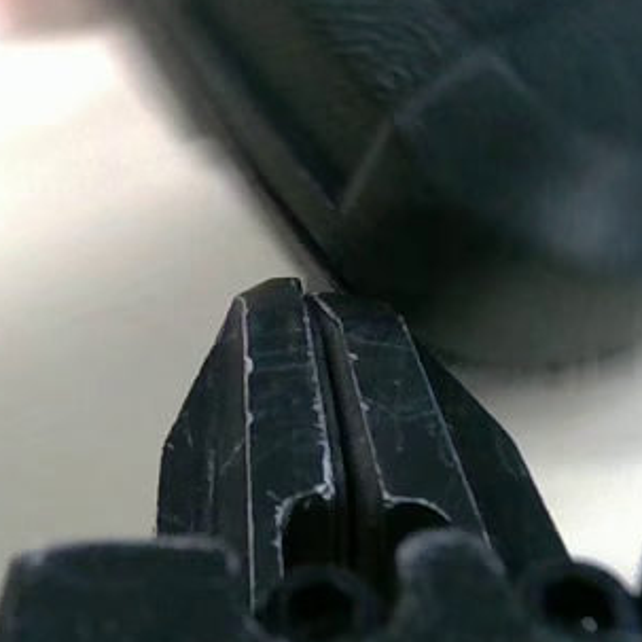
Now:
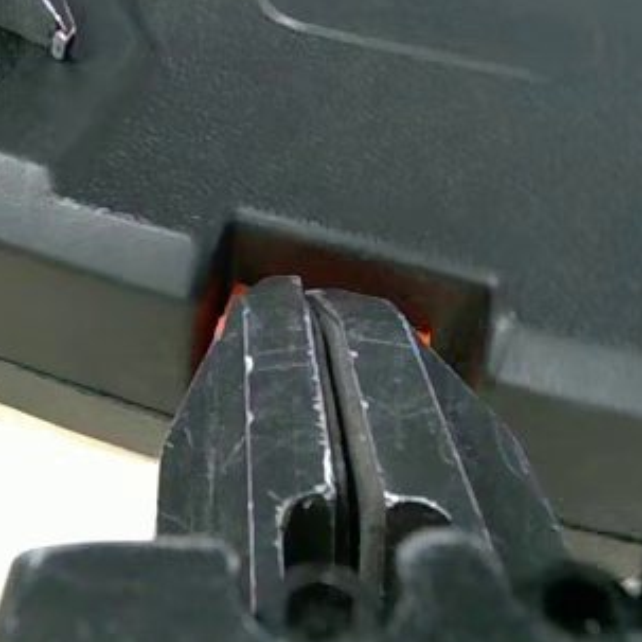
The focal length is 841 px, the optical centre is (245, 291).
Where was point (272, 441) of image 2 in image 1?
on the gripper
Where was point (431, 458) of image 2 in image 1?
on the gripper
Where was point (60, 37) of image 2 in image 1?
out of view
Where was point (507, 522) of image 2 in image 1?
on the gripper
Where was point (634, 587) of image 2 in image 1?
on the gripper
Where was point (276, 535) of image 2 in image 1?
on the gripper
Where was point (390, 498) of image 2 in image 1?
on the gripper
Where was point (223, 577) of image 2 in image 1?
on the gripper
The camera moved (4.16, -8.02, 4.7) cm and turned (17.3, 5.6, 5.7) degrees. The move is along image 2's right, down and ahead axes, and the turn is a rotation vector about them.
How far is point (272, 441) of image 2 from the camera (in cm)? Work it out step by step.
In image 1: it moves with the camera, so can't triangulate
Depth: about 6.7 cm
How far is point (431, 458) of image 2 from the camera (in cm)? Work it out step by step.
In image 1: it moves with the camera, so can't triangulate
Depth: about 6.6 cm
